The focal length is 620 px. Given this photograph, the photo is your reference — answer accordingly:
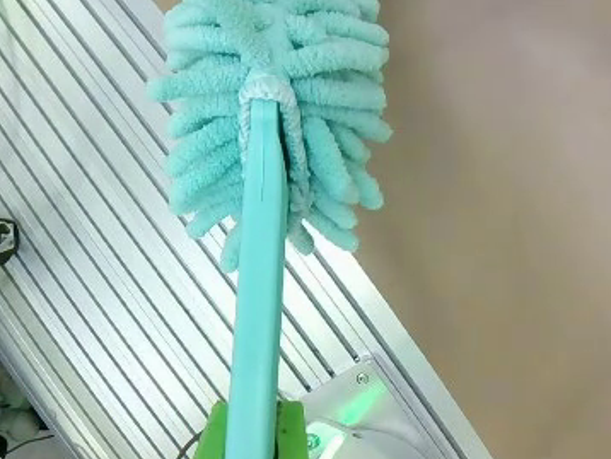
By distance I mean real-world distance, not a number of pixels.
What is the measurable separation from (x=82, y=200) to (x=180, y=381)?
212 mm

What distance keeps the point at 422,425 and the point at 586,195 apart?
292mm

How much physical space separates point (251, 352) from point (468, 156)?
0.886 ft

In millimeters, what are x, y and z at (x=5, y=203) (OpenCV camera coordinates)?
(-327, -31, 629)

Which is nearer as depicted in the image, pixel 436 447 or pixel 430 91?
pixel 430 91

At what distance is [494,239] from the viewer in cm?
36.7

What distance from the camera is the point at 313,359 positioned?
0.579 meters

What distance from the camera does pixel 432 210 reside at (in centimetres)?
37.7

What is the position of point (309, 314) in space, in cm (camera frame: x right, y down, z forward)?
(0.5, 7.8, 57.1)

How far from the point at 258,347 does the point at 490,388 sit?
306mm

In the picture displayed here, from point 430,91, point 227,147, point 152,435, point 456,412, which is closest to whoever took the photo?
point 227,147

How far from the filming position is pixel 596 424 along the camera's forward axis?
0.365 metres

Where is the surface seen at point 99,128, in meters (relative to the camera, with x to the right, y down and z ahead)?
(-0.196, -0.099, 0.575)

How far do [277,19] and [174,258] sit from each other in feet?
1.485

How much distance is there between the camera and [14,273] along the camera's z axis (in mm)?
651

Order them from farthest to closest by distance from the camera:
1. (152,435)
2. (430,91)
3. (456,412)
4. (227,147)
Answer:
1. (152,435)
2. (456,412)
3. (430,91)
4. (227,147)

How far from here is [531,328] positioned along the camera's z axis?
0.370m

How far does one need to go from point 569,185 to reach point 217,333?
0.370 metres

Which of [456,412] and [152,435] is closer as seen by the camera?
[456,412]

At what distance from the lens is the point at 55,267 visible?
24.72 inches

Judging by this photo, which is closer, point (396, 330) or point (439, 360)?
point (439, 360)

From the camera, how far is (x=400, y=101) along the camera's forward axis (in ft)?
1.207

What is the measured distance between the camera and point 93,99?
568 mm
